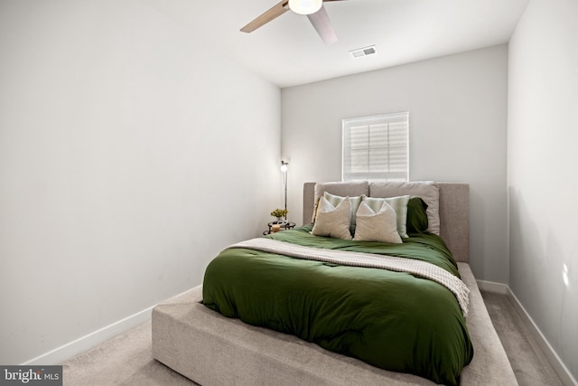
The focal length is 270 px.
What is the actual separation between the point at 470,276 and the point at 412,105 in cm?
207

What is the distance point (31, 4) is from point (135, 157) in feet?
3.61

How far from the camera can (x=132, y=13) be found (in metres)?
2.21

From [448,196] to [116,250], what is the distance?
3.25 m

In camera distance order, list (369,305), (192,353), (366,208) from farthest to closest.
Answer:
(366,208) → (192,353) → (369,305)

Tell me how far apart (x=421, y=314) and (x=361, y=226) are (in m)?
1.29

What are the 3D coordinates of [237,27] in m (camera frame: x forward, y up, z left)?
(2.63, 1.61, 0.50)

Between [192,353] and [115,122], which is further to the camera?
[115,122]

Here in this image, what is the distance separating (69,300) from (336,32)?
3207 millimetres

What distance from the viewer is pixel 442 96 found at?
3.20 metres

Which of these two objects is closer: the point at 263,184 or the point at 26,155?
the point at 26,155

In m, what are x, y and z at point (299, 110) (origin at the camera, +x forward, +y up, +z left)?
(4.15, 1.27, -0.16)

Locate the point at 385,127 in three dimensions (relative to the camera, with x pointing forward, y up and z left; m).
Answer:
(3.55, 0.87, -1.27)

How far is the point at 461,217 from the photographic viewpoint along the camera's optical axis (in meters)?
2.89

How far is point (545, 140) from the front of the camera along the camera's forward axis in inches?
77.5

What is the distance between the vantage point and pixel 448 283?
1.39m

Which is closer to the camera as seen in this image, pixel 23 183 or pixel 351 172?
pixel 23 183

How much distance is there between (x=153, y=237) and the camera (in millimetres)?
2436

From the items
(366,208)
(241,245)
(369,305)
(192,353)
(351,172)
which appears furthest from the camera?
(351,172)

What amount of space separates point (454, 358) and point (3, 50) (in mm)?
2803

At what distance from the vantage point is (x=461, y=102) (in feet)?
10.2

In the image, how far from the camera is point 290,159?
422cm

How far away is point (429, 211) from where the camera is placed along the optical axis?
2791mm
